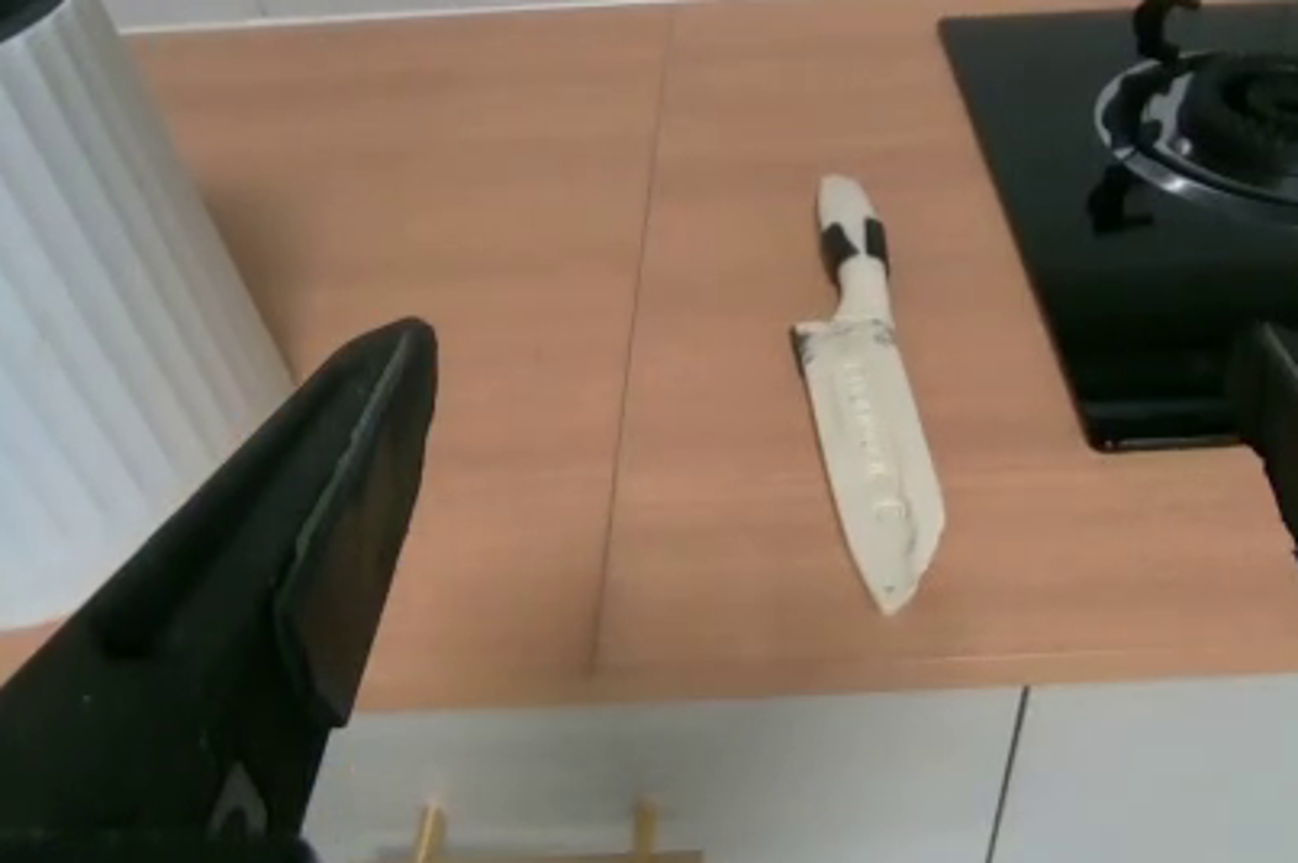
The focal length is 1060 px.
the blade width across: 1.5 inches.
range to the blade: 16.2 inches.
